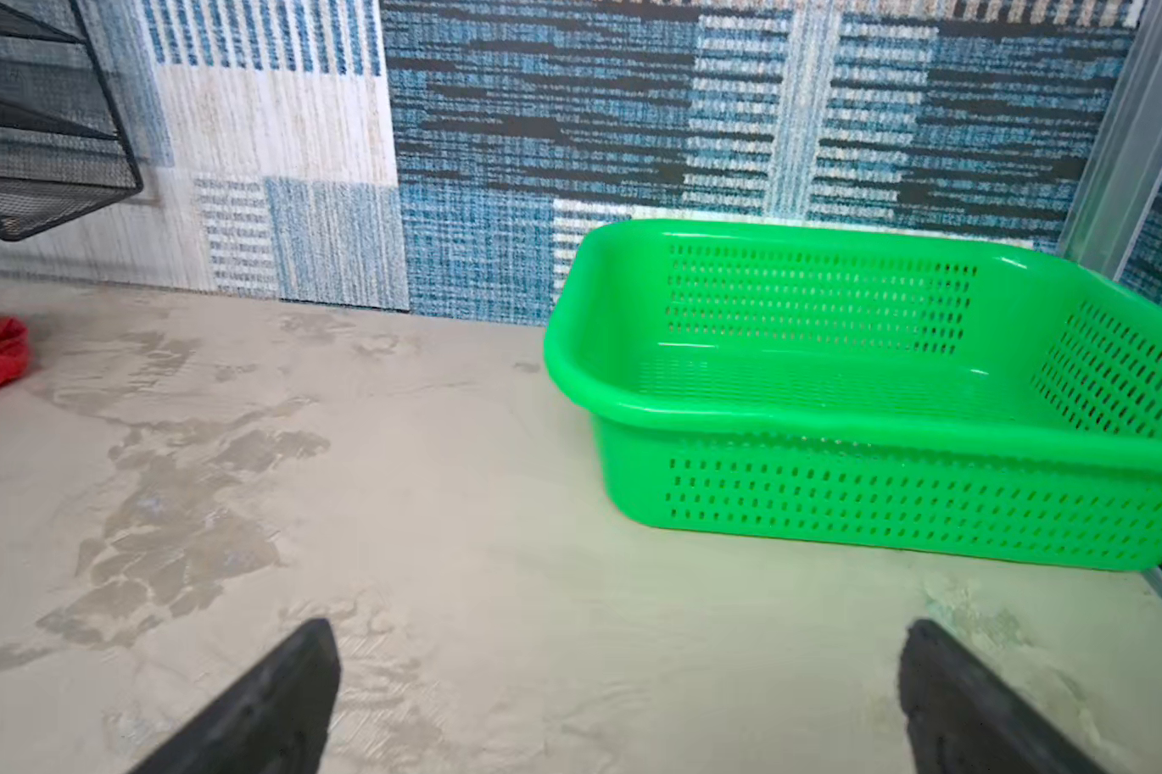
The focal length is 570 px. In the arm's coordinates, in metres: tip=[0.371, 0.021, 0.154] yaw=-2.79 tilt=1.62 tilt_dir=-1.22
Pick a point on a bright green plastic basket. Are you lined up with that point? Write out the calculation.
Bright green plastic basket: pixel (887, 390)
Going straight down, the gripper lands: below the image
Offset right in the image ≈ 0.213 m
Offset up in the image ≈ 0.317 m
Image right, in the arm's axes = (cos(yaw), sin(yaw)) = (cos(-2.79), sin(-2.79)) = (-0.939, -0.344)
Image up, in the arm's axes = (-sin(yaw), cos(yaw)) = (0.344, -0.939)
Move = offset right · image right + offset up · image up = 0.213 · (-0.939, -0.344) + 0.317 · (0.344, -0.939) = (-0.091, -0.371) m
Goal = tip + move = (0.371, 0.021) + (-0.091, -0.371) = (0.280, -0.350) m
Length of the move = √((-0.091)² + (-0.371)²) = 0.382 m
Lined up (within 0.02 m)? 0.382 ≥ 0.02, so no
